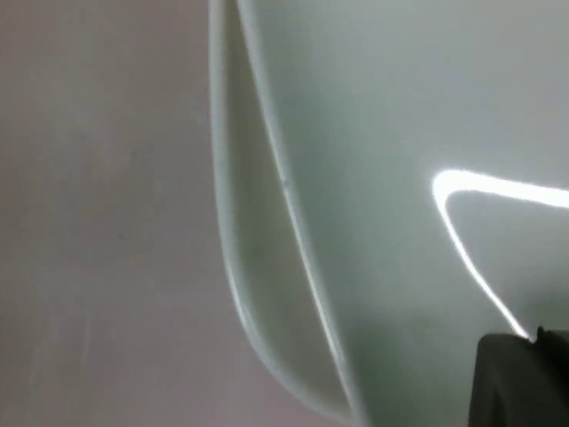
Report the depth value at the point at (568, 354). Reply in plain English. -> Around 107 mm.
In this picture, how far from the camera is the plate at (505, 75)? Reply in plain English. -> Estimated at 160 mm.
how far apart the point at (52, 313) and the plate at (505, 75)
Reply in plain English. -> Around 118 mm, point to point.
